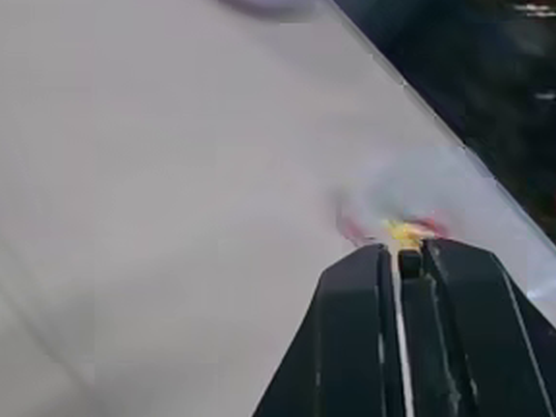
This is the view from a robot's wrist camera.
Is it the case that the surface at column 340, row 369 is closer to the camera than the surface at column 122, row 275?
yes
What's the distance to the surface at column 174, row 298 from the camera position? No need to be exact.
12 inches
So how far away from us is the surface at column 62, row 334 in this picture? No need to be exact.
10 inches
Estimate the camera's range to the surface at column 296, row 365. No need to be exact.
3 inches
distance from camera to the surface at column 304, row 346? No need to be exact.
3 inches
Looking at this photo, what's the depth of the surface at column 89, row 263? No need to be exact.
11 inches
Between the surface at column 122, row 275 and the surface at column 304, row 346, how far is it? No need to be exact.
9 inches
